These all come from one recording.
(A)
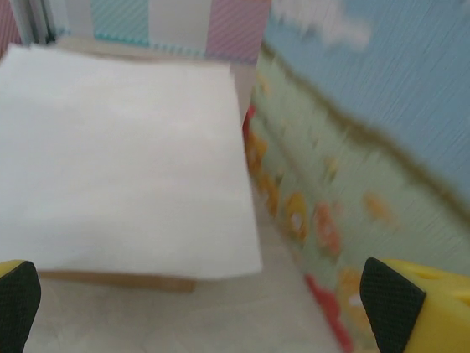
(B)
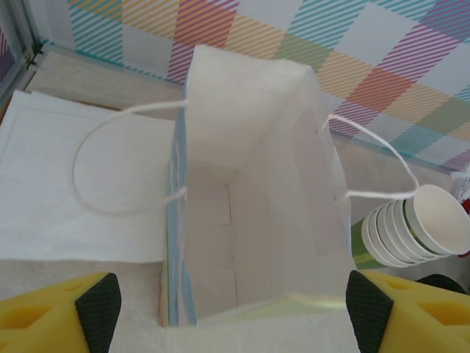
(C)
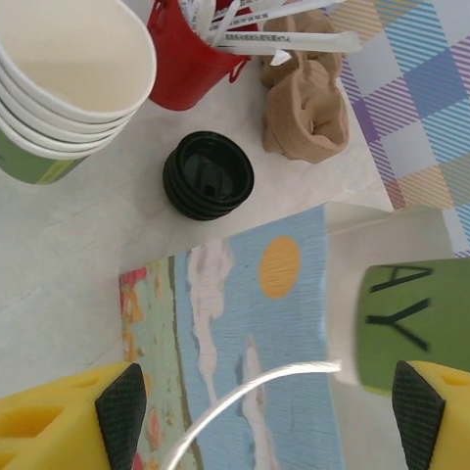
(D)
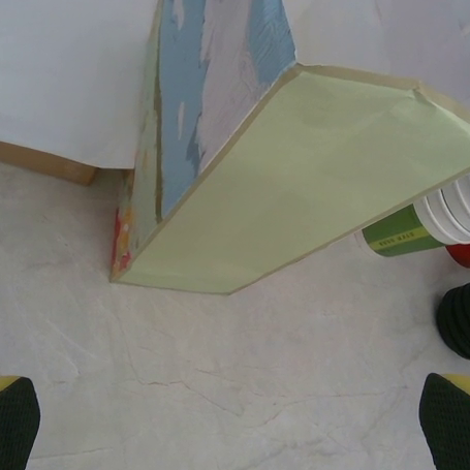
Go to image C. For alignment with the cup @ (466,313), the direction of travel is right.
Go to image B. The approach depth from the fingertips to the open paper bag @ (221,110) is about twenty-four centimetres.
